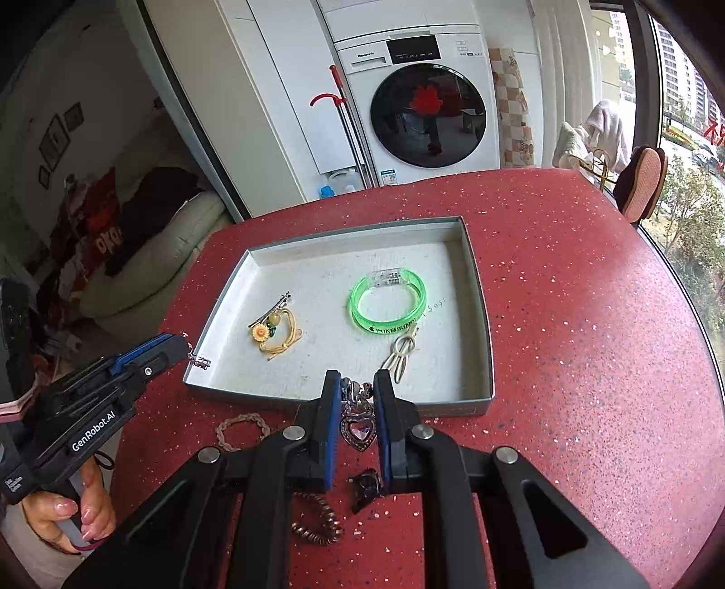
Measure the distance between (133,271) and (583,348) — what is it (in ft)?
4.358

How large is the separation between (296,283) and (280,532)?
0.316m

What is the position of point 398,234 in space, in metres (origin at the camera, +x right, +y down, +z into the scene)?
(0.051, -0.089, 0.320)

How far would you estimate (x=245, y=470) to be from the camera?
0.062 meters

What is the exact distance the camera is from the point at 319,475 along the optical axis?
0.061 metres

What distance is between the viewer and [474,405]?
0.169 meters

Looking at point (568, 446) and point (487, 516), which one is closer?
point (487, 516)

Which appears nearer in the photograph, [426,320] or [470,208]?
[426,320]

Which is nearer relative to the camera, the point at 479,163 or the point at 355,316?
the point at 355,316

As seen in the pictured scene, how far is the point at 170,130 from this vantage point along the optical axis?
100.2 centimetres

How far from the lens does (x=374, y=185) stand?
4.048 feet

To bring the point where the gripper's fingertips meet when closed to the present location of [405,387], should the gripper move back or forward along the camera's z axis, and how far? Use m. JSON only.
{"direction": "forward", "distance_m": 0.092}

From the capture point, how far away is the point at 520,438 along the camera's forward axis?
0.167 m

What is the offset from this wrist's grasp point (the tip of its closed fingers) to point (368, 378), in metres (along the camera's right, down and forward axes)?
(0.011, 0.023, 0.106)

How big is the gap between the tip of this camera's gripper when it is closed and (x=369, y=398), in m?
0.009

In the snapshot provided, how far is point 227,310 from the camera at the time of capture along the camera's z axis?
32.9 cm

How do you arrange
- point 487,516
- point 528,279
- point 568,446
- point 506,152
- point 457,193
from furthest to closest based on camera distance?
point 506,152
point 457,193
point 528,279
point 568,446
point 487,516

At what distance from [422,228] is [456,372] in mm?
173

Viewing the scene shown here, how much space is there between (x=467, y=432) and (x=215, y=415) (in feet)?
0.808

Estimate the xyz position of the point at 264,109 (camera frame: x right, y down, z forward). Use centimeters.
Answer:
(-30.6, -67.5, 72.7)

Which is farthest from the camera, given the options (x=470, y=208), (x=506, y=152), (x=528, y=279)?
(x=506, y=152)

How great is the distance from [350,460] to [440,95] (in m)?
1.233

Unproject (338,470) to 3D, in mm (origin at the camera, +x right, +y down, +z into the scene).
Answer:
(-13, 127, 194)

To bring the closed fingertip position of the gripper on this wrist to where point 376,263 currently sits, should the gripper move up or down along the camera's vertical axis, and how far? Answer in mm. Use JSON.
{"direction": "up", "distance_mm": 91}

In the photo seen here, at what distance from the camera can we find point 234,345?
1.013ft

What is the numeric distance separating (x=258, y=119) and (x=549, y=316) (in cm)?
99.4

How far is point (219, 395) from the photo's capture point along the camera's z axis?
245 millimetres
